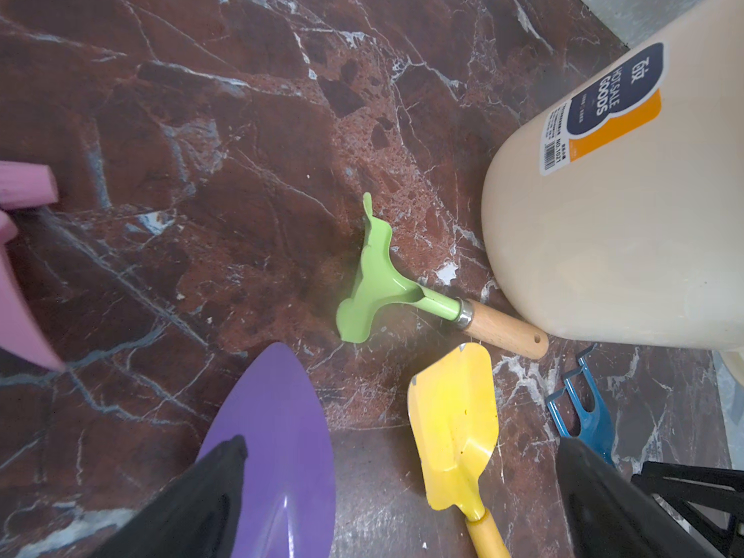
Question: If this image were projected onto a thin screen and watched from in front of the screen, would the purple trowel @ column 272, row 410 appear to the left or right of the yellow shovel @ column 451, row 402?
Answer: left

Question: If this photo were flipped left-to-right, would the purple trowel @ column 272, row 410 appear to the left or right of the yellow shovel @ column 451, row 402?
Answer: right

